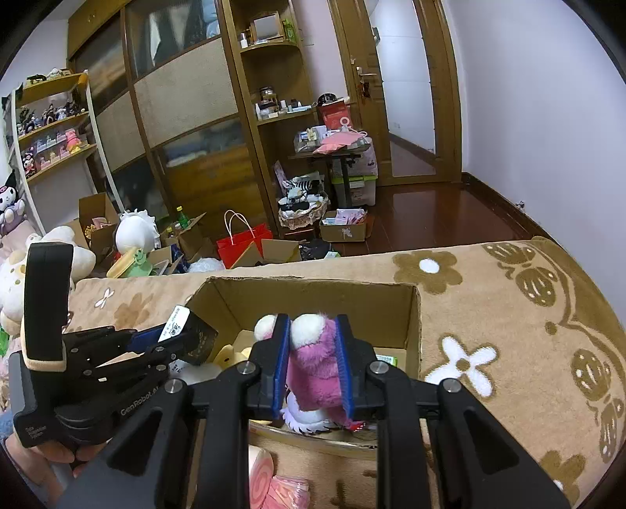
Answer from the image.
Out of the point at [109, 259] and the point at [320, 94], closest to the camera is the point at [109, 259].
From where the picture was taken, the point at [261, 96] is about 1.15 metres away.
The point at [223, 212] has a depth from the camera of 1.46 metres.
The camera sees the point at [493, 236] at a depth of 1.14 metres.
The camera's distance to the point at [129, 192] comes out to 1.40 metres.
The point at [109, 259] and the point at [223, 212] sit about 0.78 metres from each other.
